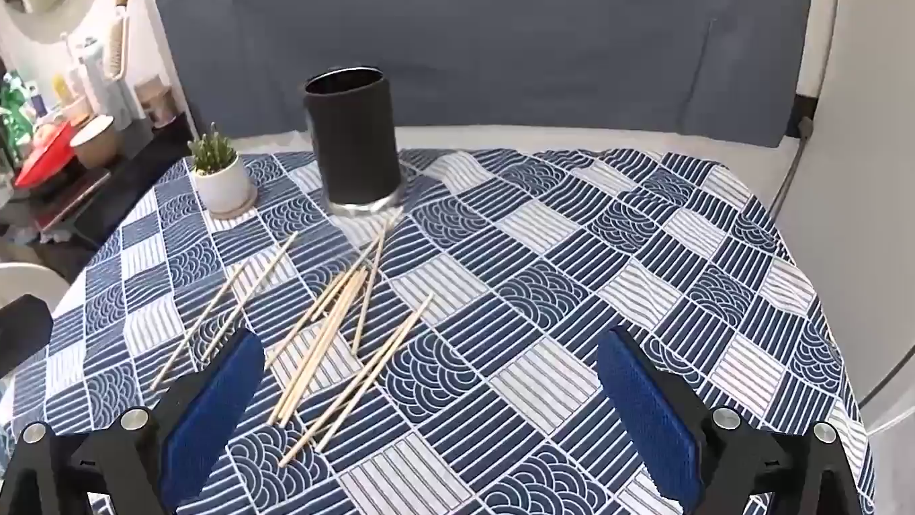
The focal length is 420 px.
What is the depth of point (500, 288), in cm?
41.0
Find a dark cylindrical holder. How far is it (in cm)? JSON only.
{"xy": [349, 103], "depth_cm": 43.8}
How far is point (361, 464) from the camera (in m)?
0.276
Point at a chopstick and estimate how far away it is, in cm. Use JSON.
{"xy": [241, 267], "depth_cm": 44.4}
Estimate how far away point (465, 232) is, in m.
0.483
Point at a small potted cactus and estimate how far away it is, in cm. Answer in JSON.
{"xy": [226, 189], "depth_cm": 51.3}
